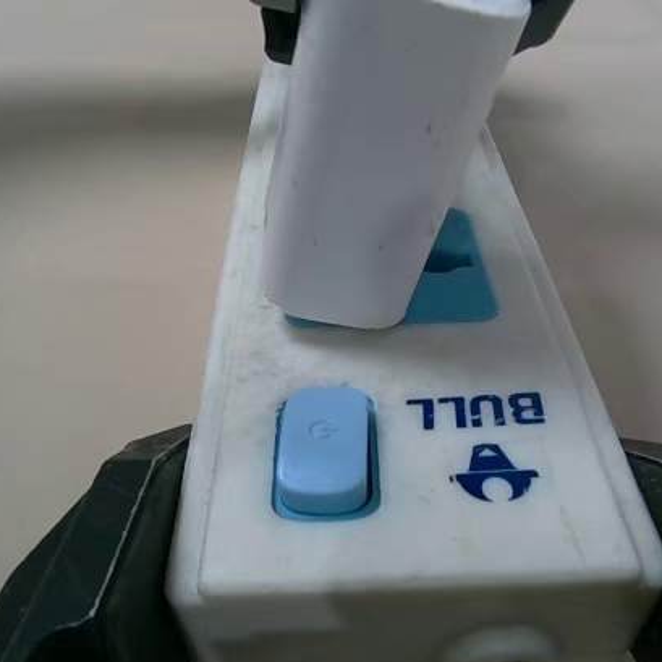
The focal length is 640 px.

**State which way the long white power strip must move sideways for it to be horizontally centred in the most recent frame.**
Left.

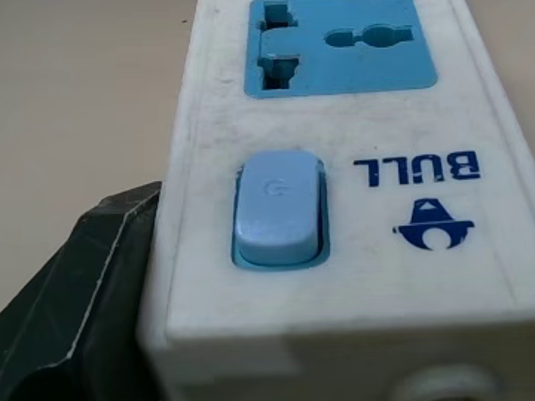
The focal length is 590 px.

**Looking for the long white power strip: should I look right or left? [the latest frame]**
Right.

